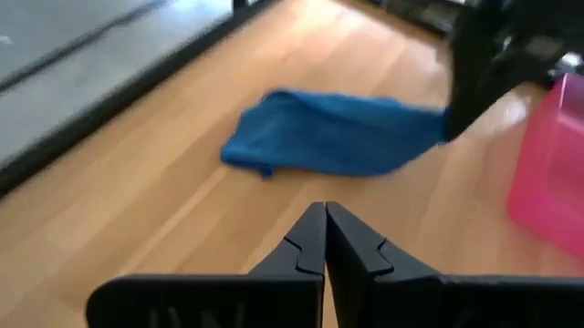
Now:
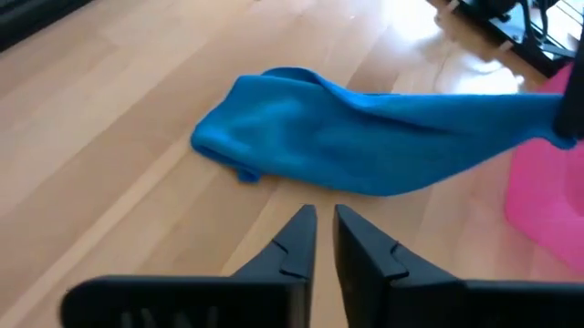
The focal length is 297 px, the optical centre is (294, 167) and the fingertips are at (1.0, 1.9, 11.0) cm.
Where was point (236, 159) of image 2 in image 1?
[258, 163]
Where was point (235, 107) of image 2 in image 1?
[247, 130]
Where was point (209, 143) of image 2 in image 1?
[234, 155]
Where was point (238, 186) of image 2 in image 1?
[260, 182]
